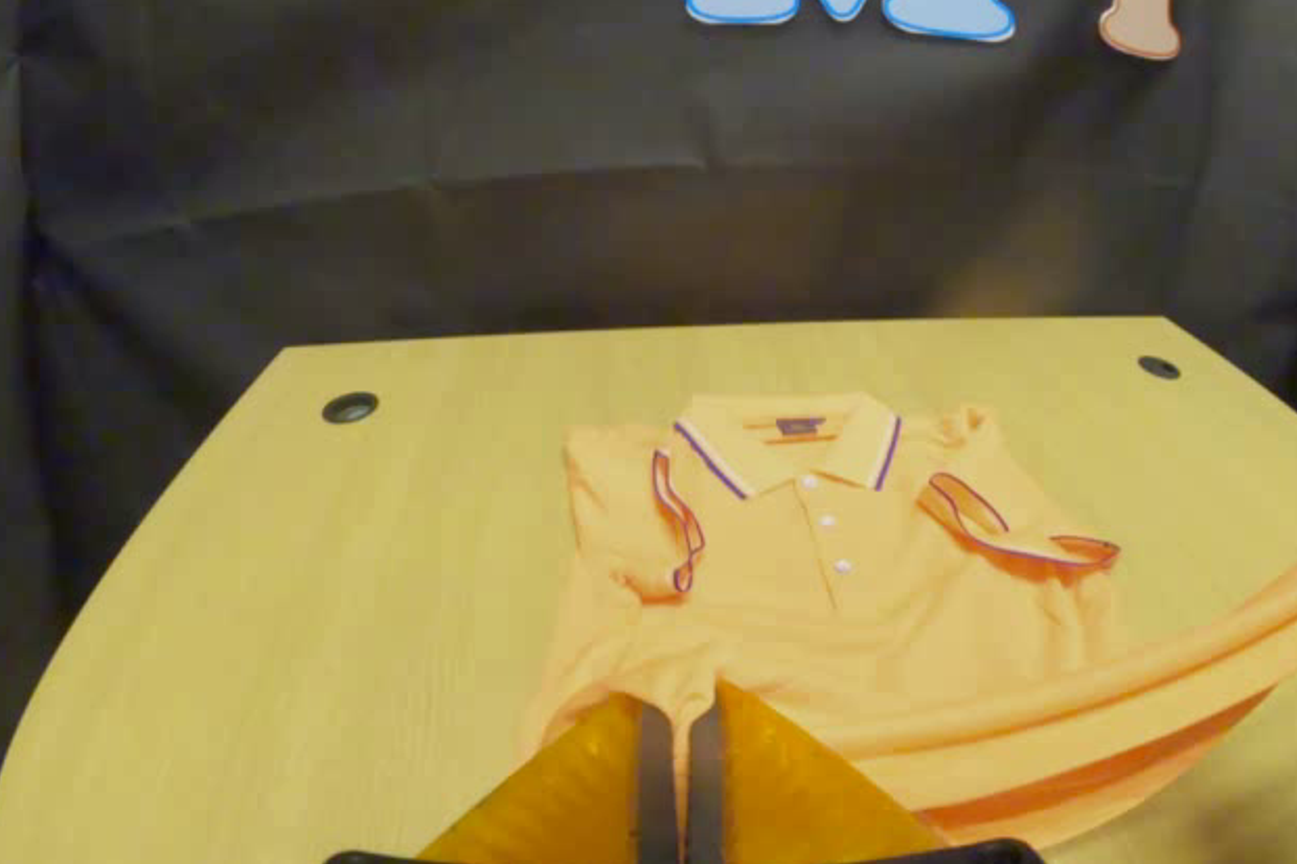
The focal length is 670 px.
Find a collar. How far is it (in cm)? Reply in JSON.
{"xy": [754, 465], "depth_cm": 49.8}
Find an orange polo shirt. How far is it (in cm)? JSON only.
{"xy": [829, 555], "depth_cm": 41.3}
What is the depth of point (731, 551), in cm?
42.3
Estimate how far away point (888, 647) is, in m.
0.340
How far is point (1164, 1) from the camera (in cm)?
49.5
